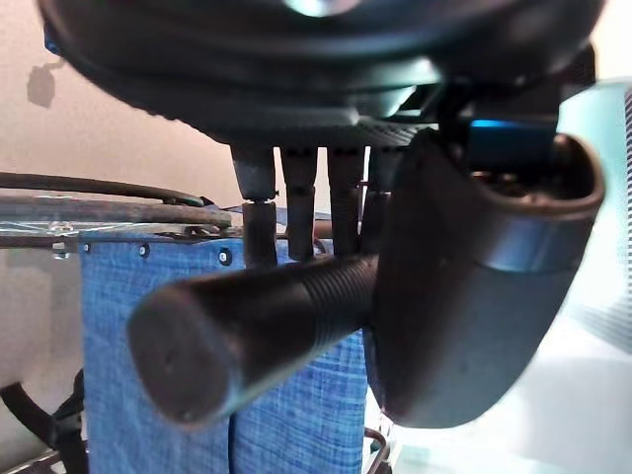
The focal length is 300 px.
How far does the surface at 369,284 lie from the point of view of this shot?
8.0 cm
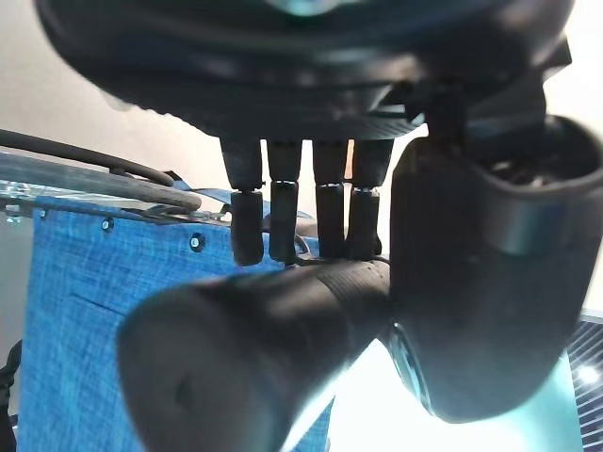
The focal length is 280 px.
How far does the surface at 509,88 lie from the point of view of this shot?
5.0 cm
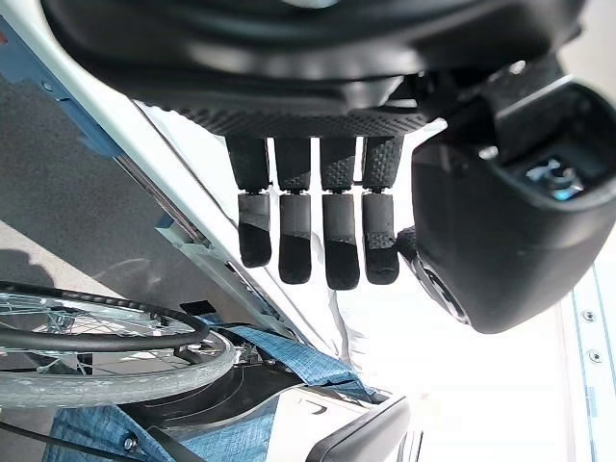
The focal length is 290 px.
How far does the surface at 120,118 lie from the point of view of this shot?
19.4 cm
